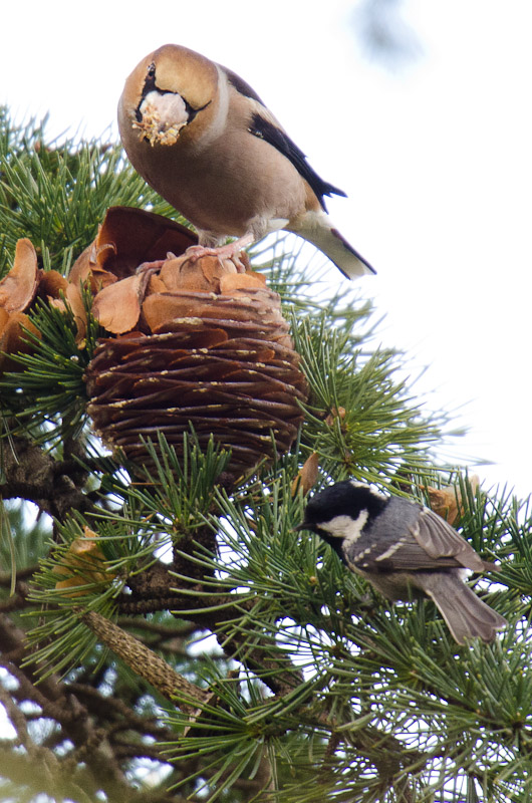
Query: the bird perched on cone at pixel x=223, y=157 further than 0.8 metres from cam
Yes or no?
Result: No.
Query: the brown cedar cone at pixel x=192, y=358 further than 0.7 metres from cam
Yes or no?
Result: No.
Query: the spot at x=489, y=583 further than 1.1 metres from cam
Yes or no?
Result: No.
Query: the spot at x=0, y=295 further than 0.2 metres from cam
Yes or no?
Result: Yes.
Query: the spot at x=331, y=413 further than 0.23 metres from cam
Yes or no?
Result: Yes.
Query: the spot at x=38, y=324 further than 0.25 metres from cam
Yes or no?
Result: Yes.
